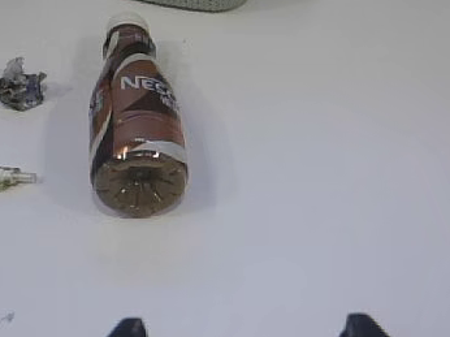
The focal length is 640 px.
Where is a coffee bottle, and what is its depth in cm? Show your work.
Pixel: (135, 147)
Endpoints: (90, 115), (178, 115)
Span in the image = 178 - 90 = 88 px
Actual span ~ 5.4 cm
Distance from the camera = focal length * actual span / span in the image = 640 * 5.4 / 88 = 39.3 cm
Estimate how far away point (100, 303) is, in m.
0.365
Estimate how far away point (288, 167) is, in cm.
43.8
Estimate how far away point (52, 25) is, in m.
0.518
